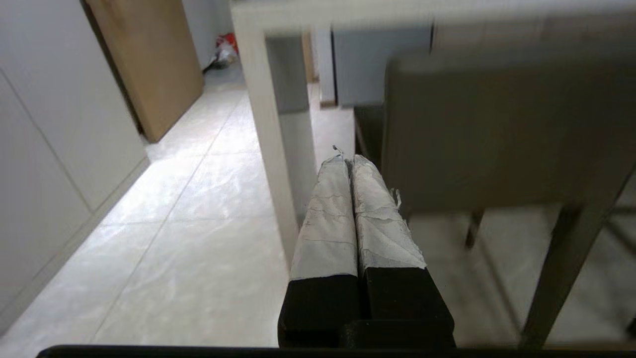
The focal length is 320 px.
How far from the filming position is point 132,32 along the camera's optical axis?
6.322 feet

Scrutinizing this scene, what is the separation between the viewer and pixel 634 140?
0.45 m

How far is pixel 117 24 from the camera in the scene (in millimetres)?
1799

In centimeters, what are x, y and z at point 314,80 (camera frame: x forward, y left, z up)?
(277.5, 2.5, 86.8)

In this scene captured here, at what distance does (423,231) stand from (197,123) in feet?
5.90

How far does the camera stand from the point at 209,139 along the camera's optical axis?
2081mm

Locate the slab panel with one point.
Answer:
[271, 149]

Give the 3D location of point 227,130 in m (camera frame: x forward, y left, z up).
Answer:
(2.188, 0.607, 0.351)

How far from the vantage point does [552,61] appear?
0.39 m

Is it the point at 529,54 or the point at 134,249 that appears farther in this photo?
the point at 134,249

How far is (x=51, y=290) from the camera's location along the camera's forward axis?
3.834 feet

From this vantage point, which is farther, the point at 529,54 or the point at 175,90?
the point at 175,90

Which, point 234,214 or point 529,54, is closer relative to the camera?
point 529,54

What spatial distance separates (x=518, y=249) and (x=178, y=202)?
144.3cm

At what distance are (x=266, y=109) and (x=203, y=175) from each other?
132.6 cm

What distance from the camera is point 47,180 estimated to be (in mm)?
1233

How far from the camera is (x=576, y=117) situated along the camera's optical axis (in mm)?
432

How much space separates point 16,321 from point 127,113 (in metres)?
1.05
